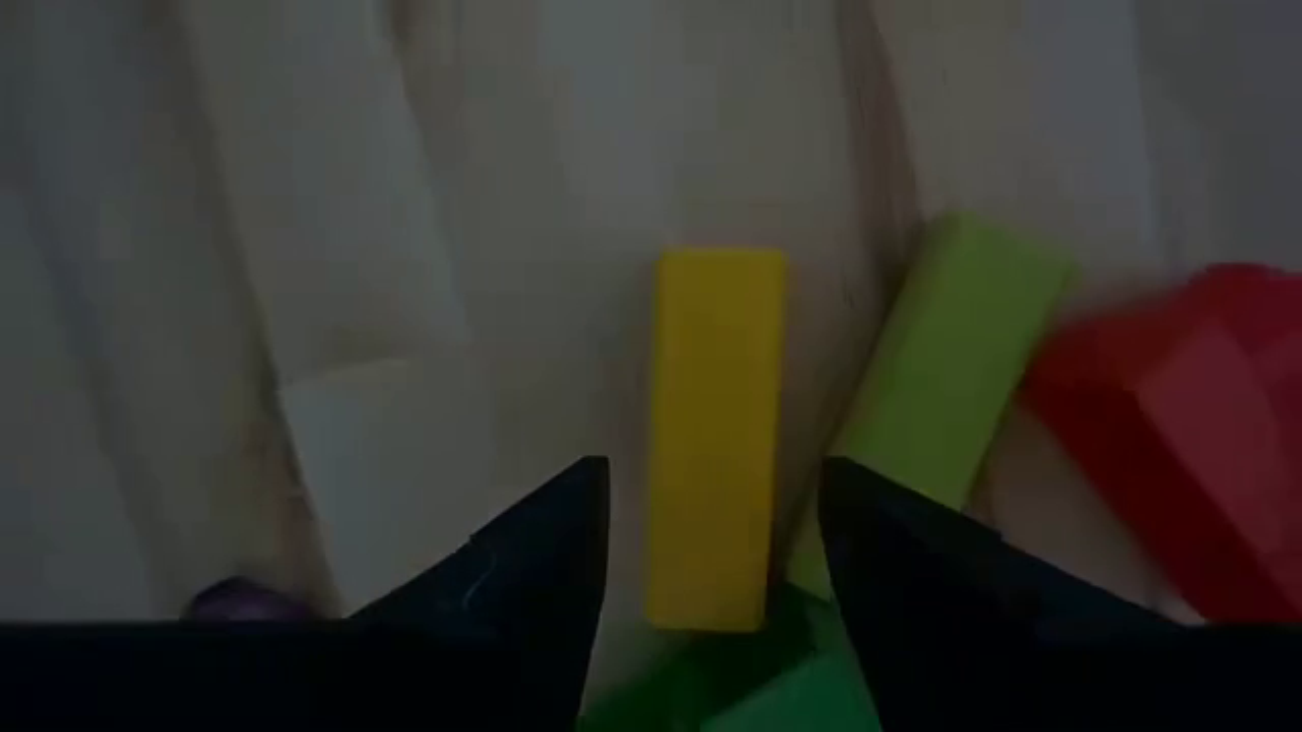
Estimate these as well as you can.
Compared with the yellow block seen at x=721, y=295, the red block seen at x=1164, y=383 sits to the right in the photo.
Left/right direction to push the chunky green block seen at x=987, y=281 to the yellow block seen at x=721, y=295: left.
